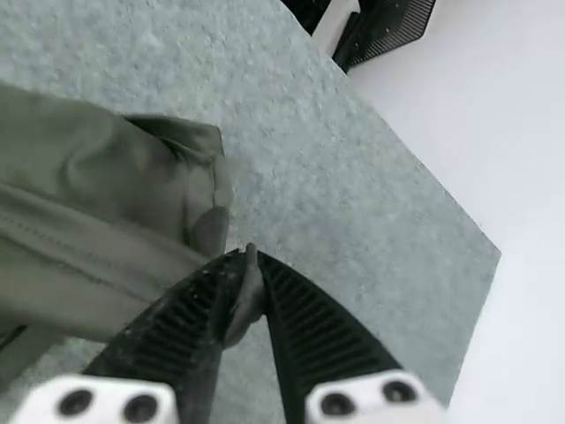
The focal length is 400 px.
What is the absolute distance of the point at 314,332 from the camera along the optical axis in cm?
10.0

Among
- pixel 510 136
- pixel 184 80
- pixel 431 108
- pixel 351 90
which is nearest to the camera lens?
pixel 184 80

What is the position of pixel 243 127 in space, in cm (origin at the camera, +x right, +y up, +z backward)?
(-2.8, 6.4, -32.2)

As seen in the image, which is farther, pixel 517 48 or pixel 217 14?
pixel 517 48

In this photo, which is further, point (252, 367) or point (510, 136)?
point (510, 136)

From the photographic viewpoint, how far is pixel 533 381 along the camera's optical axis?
0.414 metres

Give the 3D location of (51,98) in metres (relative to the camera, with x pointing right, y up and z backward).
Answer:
(-0.127, 0.061, -0.227)

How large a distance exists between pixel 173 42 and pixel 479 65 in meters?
0.569

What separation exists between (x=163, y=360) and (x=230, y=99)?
258 mm

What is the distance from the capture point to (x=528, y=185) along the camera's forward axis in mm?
511

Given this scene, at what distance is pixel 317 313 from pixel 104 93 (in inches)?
9.03

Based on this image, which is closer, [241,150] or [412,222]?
[241,150]

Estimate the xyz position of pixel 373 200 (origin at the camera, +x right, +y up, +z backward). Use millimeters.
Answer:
(95, 7, -395)

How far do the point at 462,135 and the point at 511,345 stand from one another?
0.322 metres

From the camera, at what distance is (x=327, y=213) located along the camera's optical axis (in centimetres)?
36.6

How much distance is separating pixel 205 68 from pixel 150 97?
50 millimetres

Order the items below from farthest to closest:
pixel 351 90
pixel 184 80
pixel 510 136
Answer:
pixel 510 136 > pixel 351 90 > pixel 184 80

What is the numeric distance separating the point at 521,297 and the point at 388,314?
177 millimetres

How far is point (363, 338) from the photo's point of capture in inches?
3.78

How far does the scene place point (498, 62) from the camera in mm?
641

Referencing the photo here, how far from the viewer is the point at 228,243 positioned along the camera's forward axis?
31.3cm

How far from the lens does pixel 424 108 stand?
0.717 meters

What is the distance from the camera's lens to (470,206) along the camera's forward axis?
0.554m
